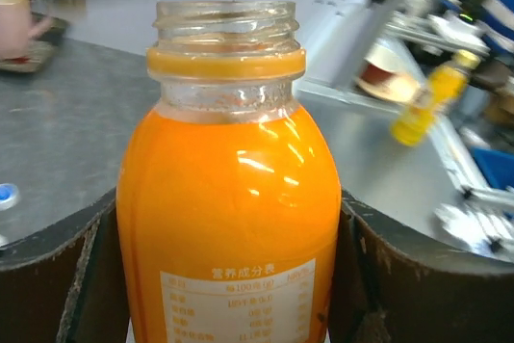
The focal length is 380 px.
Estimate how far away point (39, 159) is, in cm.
54.2
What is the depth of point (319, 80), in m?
0.89
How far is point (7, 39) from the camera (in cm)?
61.7
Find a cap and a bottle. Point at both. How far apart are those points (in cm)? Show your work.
Cap: pixel (2, 197), depth ≈ 47.2 cm
Bottle: pixel (229, 191), depth ≈ 8.2 cm
Gap across the image ≈ 29.9 cm
Depth gap = 47.2 − 8.2 = 39.0 cm
Distance = √(gap across the image² + depth gap²) = √(29.9² + 39.0²) = 49.1 cm
